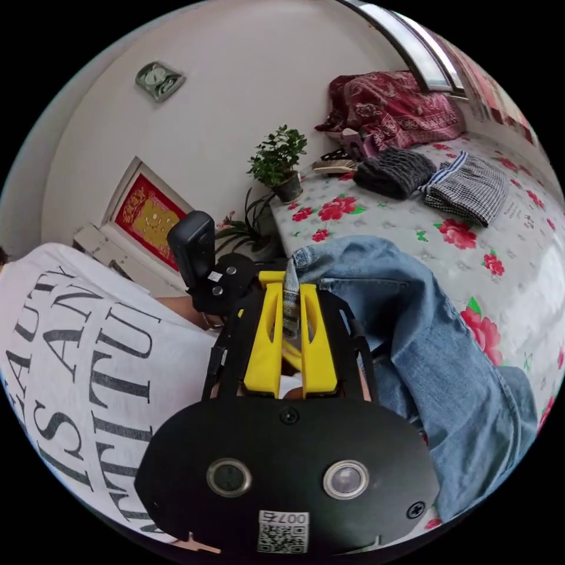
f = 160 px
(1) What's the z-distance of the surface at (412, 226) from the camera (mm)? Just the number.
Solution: 452
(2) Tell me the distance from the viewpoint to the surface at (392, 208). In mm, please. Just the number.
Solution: 542
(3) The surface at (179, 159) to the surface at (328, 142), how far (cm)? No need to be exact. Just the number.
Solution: 124
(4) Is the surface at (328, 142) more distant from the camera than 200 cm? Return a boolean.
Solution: False
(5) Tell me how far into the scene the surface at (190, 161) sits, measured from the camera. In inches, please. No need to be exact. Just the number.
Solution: 38
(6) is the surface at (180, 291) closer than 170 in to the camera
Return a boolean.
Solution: True
